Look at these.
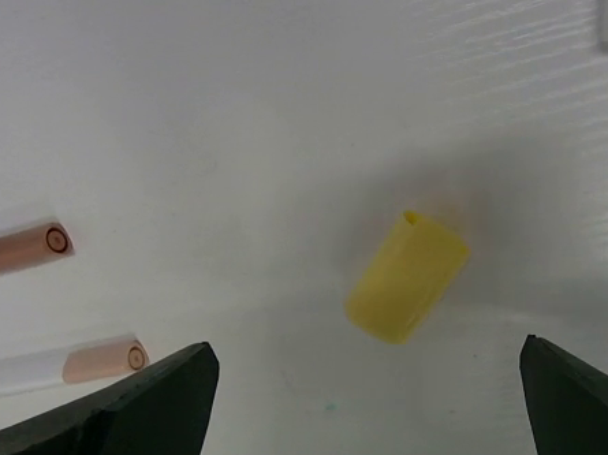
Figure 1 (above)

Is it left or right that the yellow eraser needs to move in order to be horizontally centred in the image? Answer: left
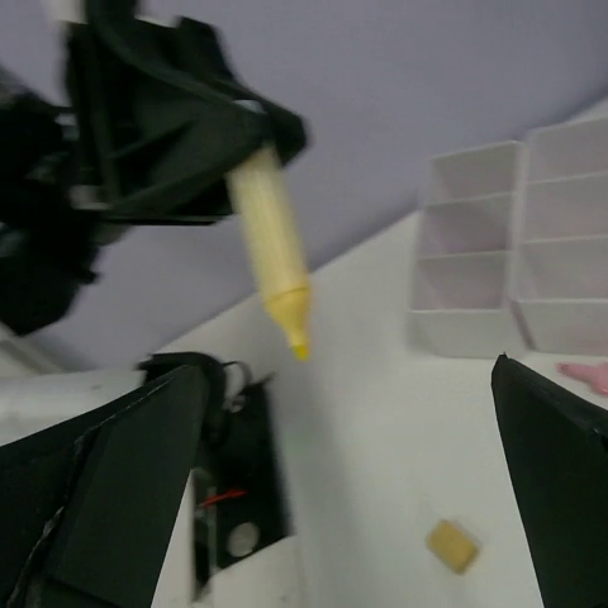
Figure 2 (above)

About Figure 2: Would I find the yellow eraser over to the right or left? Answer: right
